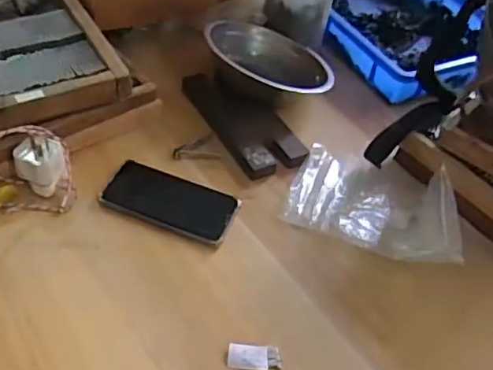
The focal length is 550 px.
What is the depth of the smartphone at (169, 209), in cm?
65.8
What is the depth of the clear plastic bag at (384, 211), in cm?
65.4
